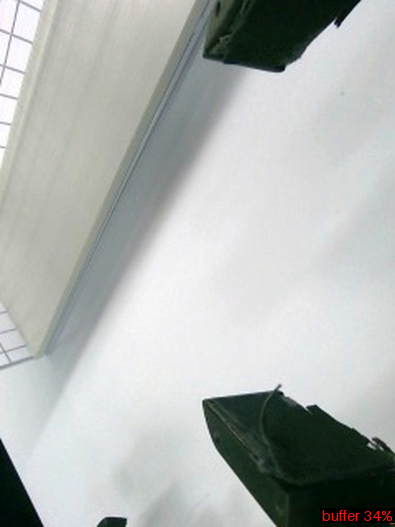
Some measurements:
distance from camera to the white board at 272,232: 8 inches.
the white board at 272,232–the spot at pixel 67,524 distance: 16 inches.
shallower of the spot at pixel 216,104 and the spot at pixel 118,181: The spot at pixel 216,104.
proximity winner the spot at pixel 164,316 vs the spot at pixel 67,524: The spot at pixel 164,316.
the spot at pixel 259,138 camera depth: 8 inches.
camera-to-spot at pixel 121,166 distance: 10 inches.
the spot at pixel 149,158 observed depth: 10 inches.
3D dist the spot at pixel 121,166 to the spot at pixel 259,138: 4 inches.
